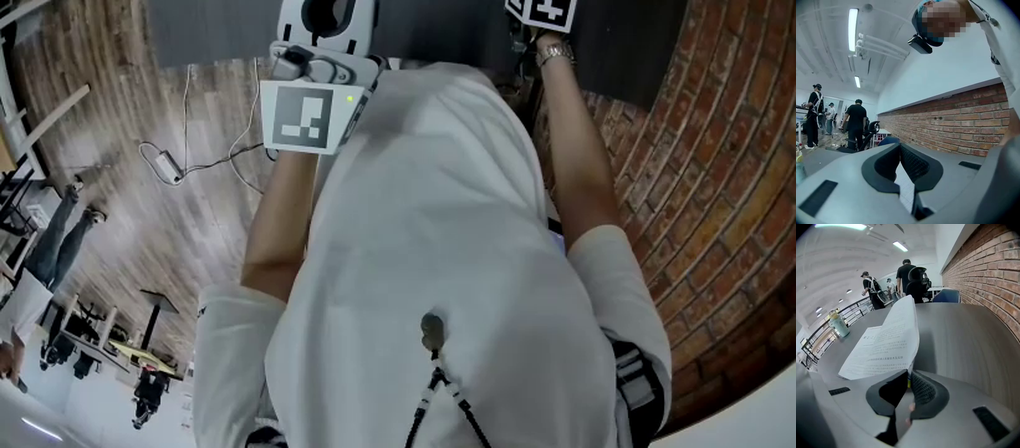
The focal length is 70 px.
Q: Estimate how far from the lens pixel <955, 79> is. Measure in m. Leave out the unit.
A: 0.54
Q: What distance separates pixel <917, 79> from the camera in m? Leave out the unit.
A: 1.04
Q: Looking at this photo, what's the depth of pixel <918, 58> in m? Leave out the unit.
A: 1.09
